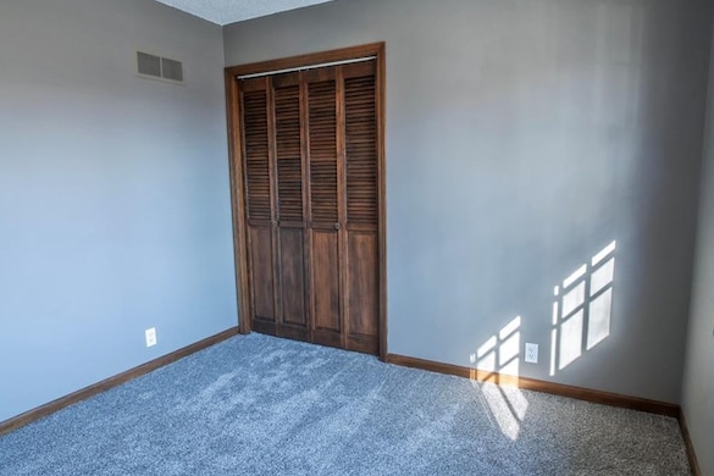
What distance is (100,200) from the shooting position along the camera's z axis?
9.32ft

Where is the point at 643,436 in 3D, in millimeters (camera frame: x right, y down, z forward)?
(1448, 1001, 2226)

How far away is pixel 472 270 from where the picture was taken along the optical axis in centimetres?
286

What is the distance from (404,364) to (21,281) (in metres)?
2.36

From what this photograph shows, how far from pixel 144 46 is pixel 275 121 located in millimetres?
993

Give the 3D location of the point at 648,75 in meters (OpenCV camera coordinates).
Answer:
(1.49, -0.83, 2.27)

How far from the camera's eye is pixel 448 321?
299 centimetres

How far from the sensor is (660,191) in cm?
231

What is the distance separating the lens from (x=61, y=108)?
2.63 meters

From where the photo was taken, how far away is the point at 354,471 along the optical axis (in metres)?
2.05

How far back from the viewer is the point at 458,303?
2.94 meters

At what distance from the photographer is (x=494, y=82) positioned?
2.67m

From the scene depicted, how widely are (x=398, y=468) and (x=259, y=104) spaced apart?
281 cm

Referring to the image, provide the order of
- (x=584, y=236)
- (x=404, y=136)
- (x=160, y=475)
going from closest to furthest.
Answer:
(x=160, y=475) < (x=584, y=236) < (x=404, y=136)

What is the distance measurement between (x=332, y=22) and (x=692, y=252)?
2623mm

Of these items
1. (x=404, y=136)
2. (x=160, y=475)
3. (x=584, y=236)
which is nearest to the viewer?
(x=160, y=475)

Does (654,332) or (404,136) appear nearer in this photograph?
(654,332)

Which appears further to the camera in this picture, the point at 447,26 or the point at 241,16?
the point at 241,16

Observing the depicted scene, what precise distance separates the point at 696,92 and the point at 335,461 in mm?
2514

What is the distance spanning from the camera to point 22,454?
2260 mm

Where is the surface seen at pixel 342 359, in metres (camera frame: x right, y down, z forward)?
(-0.11, 0.89, 3.31)

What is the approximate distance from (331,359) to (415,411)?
0.93 meters

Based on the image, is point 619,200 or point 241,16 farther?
point 241,16
